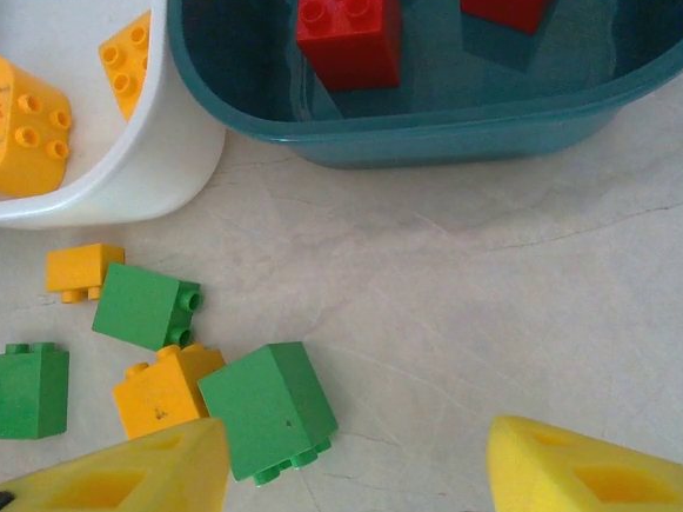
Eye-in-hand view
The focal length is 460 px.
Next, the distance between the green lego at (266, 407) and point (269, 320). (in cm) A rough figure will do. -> 5cm
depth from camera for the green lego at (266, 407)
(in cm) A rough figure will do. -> 16cm
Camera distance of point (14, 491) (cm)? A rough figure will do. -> 6cm
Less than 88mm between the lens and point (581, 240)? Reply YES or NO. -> NO
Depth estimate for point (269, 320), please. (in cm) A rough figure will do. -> 20cm
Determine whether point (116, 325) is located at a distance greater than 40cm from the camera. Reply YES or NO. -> NO
